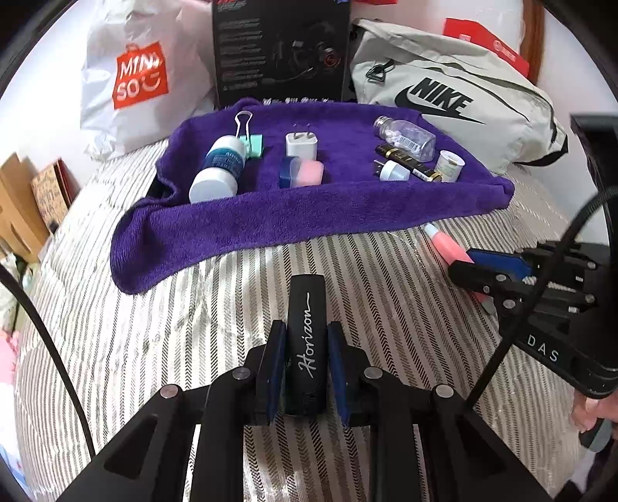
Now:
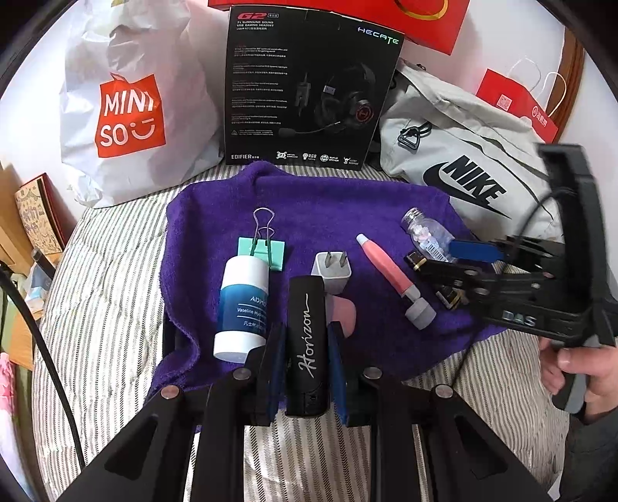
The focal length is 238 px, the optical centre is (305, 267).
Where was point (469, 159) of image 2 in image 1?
[432, 79]
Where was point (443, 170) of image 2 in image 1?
[410, 92]
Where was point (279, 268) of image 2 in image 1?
[258, 156]
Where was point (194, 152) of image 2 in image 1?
[192, 104]
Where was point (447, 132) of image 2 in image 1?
[409, 65]
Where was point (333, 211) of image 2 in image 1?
[311, 127]
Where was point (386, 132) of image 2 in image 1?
[356, 75]
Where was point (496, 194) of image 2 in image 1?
[464, 103]
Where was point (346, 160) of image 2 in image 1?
hidden
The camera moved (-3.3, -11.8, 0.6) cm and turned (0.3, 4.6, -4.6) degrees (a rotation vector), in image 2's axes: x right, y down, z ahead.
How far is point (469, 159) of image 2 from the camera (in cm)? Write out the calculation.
Same point in image 1: (432, 79)
Lens distortion: too large to triangulate
Depth ≈ 24.6 cm
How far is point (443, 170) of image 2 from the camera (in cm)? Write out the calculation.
Same point in image 1: (410, 92)
Lens distortion: too large to triangulate
Depth ≈ 27.4 cm
